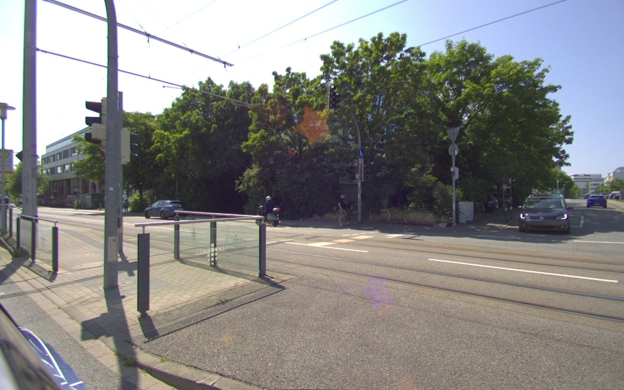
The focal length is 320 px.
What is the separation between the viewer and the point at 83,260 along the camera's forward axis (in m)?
7.30

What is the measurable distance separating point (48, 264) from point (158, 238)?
11.1 feet

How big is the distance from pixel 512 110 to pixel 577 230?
813 centimetres

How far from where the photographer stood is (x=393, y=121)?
20.5m

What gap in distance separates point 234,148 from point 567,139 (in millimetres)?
30263

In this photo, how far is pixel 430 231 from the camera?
14.0 m

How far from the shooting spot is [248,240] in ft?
32.1

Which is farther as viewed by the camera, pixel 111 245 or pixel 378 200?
pixel 378 200

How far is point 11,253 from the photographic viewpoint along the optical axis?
8581mm

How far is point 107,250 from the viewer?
840cm

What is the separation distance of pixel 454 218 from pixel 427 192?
22.7 ft

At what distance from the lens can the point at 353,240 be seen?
9.71 metres

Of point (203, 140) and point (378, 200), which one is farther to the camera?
point (203, 140)

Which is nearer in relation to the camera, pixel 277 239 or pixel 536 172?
pixel 277 239

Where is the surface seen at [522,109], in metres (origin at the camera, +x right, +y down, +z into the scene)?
(13.43, -5.15, 20.22)

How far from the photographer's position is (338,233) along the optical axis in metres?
12.8

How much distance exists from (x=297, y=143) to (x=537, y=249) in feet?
59.3

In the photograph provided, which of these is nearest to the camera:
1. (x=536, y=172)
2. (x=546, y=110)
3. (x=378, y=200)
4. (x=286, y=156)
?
(x=378, y=200)

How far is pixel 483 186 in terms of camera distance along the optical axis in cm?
2193

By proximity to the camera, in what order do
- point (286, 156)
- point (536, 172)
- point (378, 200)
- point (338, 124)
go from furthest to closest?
1. point (536, 172)
2. point (286, 156)
3. point (378, 200)
4. point (338, 124)

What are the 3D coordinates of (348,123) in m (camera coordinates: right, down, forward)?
(2.50, -4.09, 19.41)

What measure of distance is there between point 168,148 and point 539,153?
100 ft

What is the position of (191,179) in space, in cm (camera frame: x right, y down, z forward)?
(-1069, -127, 2995)
